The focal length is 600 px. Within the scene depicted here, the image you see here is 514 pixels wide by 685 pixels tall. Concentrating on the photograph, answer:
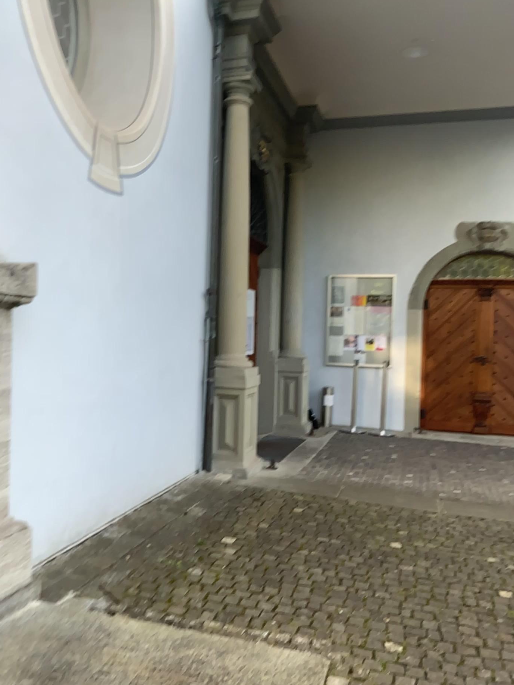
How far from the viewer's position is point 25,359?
10.2 ft

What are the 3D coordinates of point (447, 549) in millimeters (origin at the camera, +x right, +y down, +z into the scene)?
(1296, 1410, 4106)

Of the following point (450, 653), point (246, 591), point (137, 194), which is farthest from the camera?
point (137, 194)

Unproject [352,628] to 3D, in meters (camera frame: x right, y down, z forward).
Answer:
(0.46, 1.36, 2.88)

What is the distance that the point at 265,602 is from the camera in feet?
10.1

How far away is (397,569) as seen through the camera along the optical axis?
3.70 meters

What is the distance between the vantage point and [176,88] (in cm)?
494

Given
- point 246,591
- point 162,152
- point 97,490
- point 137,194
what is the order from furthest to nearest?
point 162,152
point 137,194
point 97,490
point 246,591

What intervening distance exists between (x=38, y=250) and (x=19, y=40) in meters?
1.04

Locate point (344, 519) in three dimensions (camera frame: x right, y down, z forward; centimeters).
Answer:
(67, 135, 462)

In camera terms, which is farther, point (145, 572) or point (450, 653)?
point (145, 572)

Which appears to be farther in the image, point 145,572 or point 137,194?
point 137,194

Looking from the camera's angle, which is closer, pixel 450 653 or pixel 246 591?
pixel 450 653

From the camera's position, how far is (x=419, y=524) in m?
4.59

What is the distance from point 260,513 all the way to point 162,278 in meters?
2.01

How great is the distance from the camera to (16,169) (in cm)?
303

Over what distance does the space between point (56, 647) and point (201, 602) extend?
2.54 feet

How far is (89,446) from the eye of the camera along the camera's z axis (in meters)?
3.83

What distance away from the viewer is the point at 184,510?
15.1ft

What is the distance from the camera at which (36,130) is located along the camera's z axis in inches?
125

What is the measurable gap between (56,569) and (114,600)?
0.48 meters

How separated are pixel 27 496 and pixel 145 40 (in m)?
3.45

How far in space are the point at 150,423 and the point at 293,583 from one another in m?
1.94
